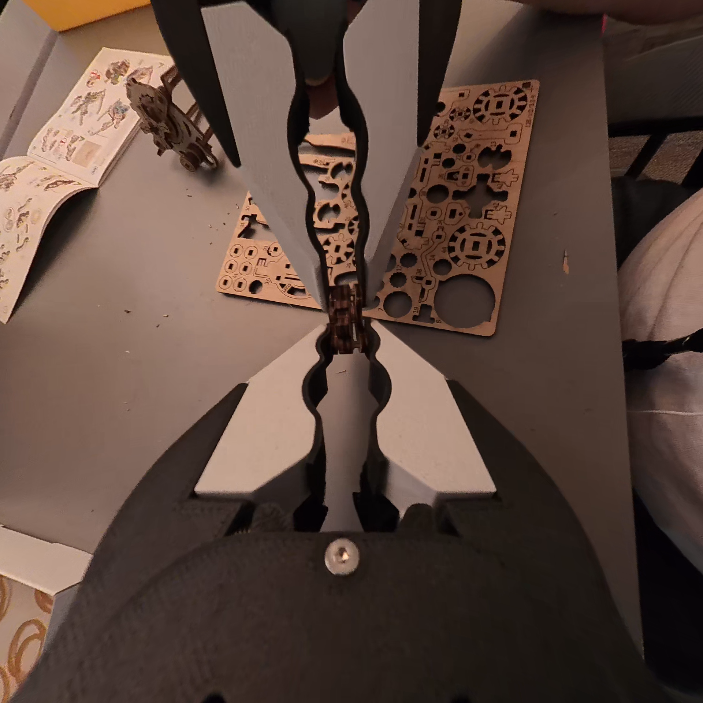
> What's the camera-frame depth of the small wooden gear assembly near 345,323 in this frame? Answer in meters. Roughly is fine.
0.12 m.
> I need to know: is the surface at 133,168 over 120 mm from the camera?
Yep.
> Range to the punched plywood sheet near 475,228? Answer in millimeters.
169 mm.
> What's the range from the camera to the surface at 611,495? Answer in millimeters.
128 mm.
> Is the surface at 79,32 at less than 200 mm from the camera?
Nope.
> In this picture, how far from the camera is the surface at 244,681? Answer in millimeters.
38 mm.
